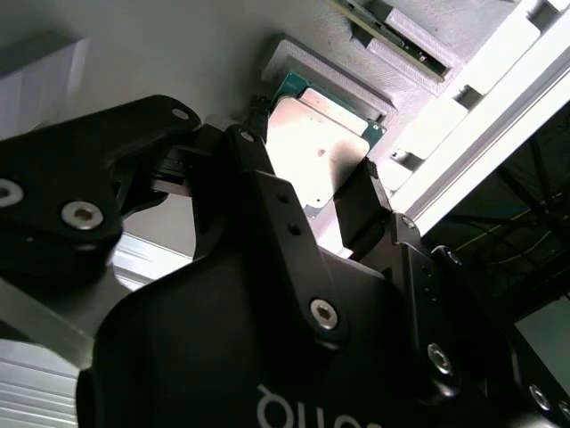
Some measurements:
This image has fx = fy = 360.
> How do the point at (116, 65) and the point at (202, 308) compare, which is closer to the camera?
point at (202, 308)
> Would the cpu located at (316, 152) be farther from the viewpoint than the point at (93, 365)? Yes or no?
yes
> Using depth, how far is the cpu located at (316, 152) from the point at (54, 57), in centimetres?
10.4
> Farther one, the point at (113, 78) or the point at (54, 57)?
point at (113, 78)
